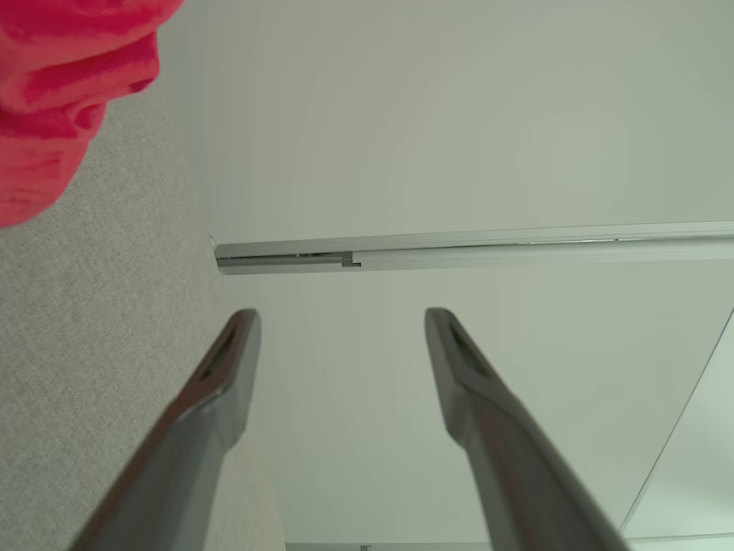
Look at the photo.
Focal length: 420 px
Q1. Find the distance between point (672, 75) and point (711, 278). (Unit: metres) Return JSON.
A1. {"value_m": 0.413}

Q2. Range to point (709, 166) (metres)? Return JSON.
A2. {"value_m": 0.711}

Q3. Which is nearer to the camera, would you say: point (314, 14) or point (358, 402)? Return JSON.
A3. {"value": "point (314, 14)"}

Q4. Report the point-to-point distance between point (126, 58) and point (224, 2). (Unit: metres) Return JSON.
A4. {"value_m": 0.509}

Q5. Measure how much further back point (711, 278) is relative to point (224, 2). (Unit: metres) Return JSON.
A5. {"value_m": 0.239}

